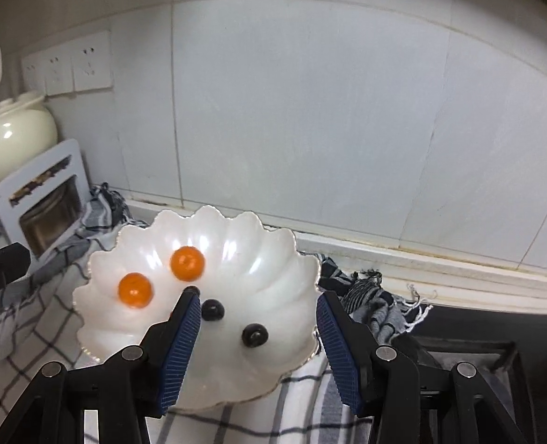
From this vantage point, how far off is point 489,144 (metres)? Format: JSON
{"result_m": 0.283}
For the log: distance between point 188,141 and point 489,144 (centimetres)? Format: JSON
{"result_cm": 40.5}
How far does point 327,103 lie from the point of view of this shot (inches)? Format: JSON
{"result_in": 12.3}
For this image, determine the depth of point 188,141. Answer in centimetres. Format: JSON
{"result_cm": 37.8}
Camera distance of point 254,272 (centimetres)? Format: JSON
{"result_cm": 38.7}
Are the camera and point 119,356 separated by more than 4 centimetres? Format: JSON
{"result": true}
